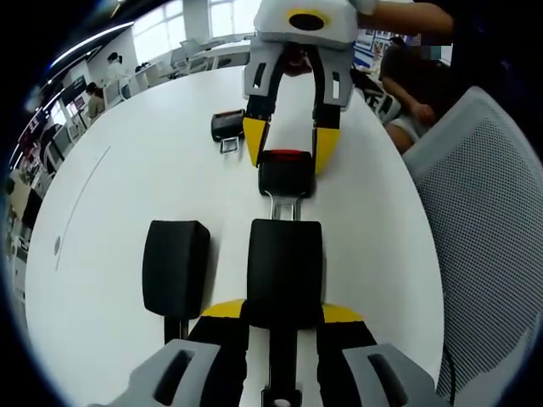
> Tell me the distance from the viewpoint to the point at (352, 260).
Maybe 14.3 cm.
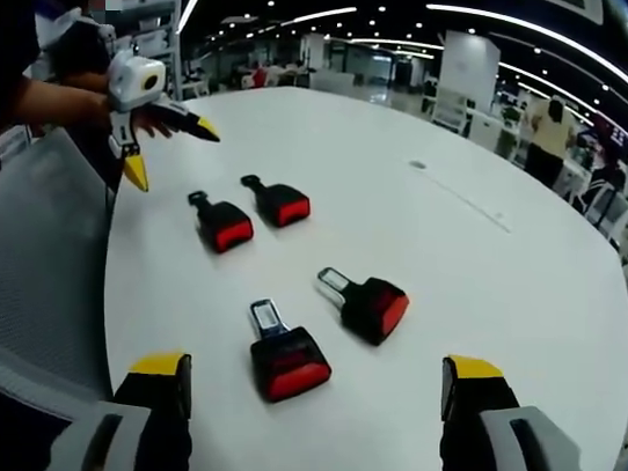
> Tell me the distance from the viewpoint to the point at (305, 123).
Maybe 73.2 cm.
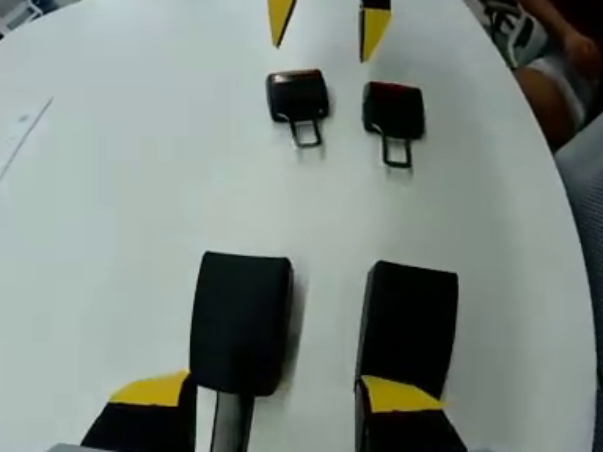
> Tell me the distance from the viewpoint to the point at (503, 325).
Maybe 18.5 cm.
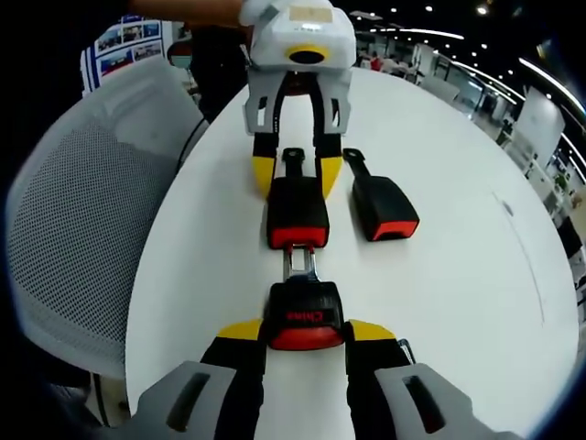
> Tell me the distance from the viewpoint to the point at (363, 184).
Maybe 18.7 cm.
